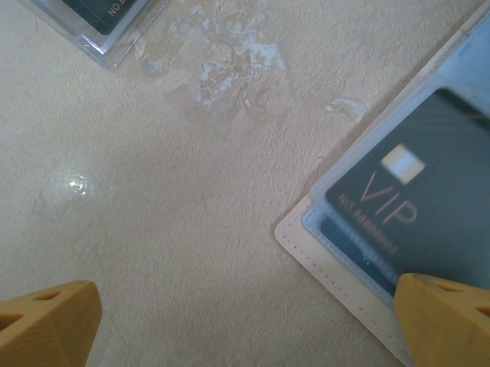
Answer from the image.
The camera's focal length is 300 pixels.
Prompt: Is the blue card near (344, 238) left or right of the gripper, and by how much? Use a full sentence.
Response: The arm's lateral step to align the jaws with the blue card near (344, 238) is 35 mm right.

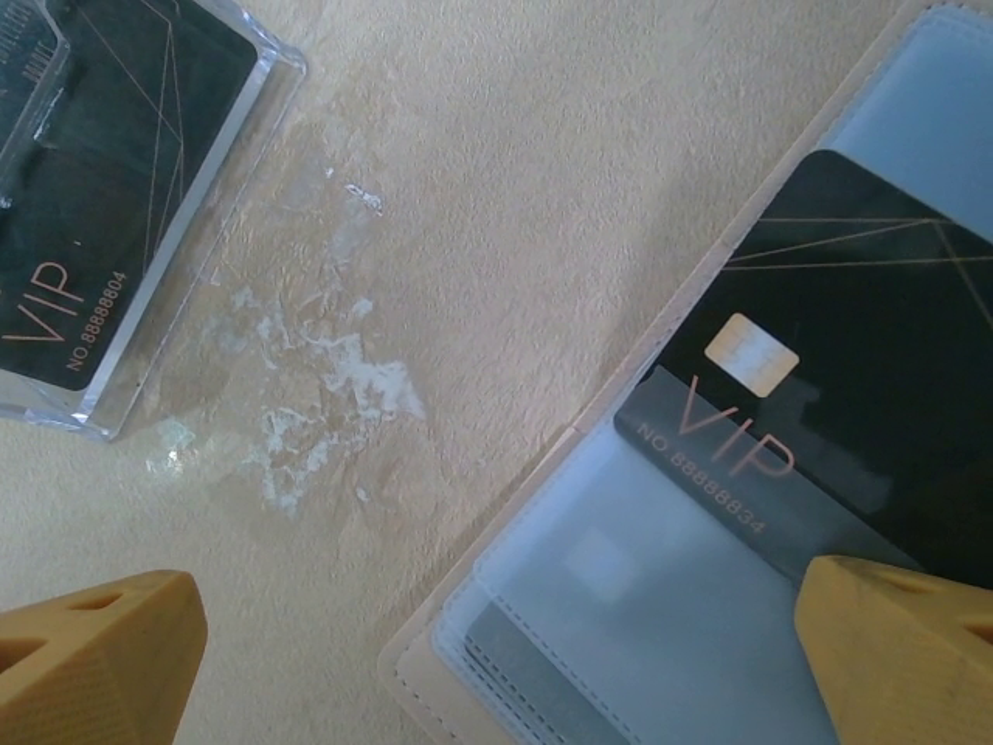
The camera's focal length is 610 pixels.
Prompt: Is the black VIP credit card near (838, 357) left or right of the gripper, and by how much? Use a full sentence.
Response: The arm's lateral step to align the jaws with the black VIP credit card near (838, 357) is 55 mm right.

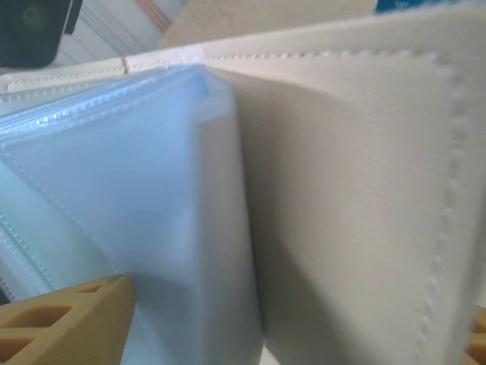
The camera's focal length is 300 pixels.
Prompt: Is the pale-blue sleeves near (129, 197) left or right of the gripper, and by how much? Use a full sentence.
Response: The arm's lateral step to align the jaws with the pale-blue sleeves near (129, 197) is 31 mm left.

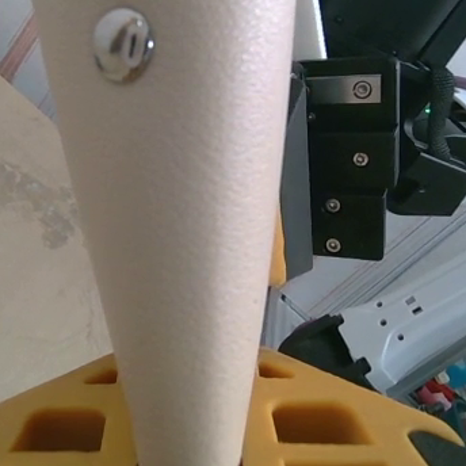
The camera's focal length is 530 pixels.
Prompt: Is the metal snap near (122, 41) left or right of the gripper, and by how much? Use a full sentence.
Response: The arm's lateral step to align the jaws with the metal snap near (122, 41) is 6 mm left.

